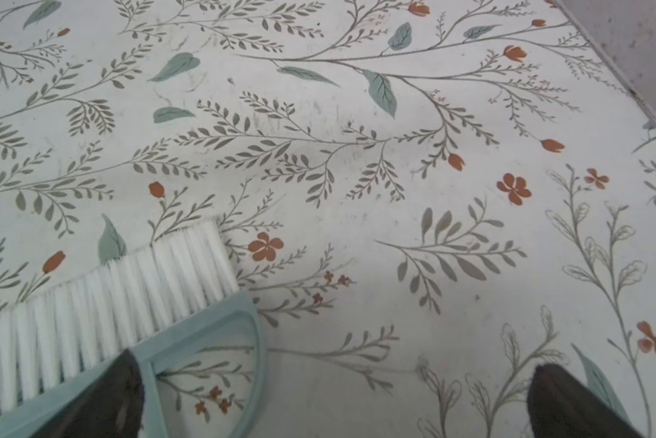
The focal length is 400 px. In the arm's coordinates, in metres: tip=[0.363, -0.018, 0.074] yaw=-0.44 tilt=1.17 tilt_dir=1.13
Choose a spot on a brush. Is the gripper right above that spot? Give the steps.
Brush: at (93, 326)
Going straight down, the gripper lands at: (333, 435)
Offset right in the image ≈ -0.094 m
Offset up in the image ≈ 0.034 m
Image right, in the arm's axes = (cos(yaw), sin(yaw)) = (cos(-0.44), sin(-0.44)) = (0.905, -0.426)
Image up, in the arm's axes = (-sin(yaw), cos(yaw)) = (0.426, 0.905)
Move = offset right × image right + offset up × image up = -0.094 × (0.905, -0.426) + 0.034 × (0.426, 0.905) = (-0.071, 0.071) m
Target = tip + move = (0.363, -0.018) + (-0.071, 0.071) = (0.292, 0.053) m
Length of the move = √((-0.071)² + 0.071²) = 0.100 m
Lined up (within 0.02 m)? 0.100 ≥ 0.02, so no
